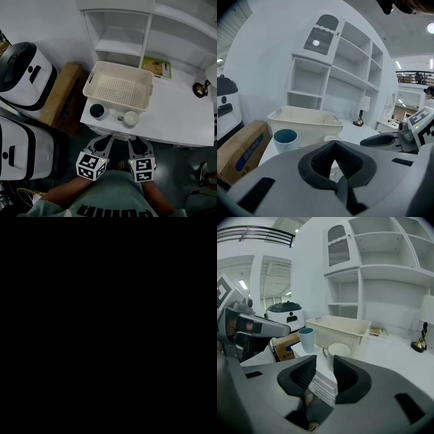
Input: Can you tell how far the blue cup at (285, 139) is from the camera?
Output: 21.8 cm.
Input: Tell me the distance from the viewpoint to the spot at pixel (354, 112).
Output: 92.3 cm.
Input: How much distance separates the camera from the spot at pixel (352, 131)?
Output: 55.0 cm.
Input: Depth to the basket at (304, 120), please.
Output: 48.9 cm.
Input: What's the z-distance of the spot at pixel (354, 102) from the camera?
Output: 88.0 cm.
